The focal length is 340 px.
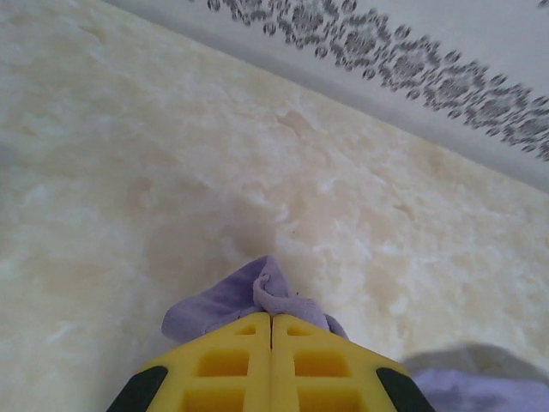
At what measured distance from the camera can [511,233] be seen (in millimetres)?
418

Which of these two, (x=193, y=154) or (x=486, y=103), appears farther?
(x=486, y=103)

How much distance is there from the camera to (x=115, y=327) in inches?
9.49

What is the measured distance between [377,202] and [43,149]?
317mm

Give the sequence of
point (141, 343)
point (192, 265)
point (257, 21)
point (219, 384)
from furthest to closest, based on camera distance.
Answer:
point (257, 21), point (192, 265), point (141, 343), point (219, 384)

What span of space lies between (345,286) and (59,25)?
0.363 meters

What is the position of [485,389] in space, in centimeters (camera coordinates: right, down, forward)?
(20.0, 16.7, 30.8)

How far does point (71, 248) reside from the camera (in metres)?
0.250

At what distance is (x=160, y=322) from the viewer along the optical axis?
252 millimetres

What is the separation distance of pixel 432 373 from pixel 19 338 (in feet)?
1.085

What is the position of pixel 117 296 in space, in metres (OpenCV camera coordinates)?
(-0.112, 0.065, 0.249)

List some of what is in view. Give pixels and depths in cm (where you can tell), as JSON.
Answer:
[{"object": "t-shirt", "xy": [257, 296]}, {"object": "marbled table", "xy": [171, 154], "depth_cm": 30.5}]

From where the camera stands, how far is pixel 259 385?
0.195 ft

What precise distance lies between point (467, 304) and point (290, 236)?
20.8 centimetres

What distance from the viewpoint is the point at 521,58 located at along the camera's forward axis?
0.326 m

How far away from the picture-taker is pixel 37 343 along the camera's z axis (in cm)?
22.3

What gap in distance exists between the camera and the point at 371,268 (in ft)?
1.087

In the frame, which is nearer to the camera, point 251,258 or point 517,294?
point 251,258
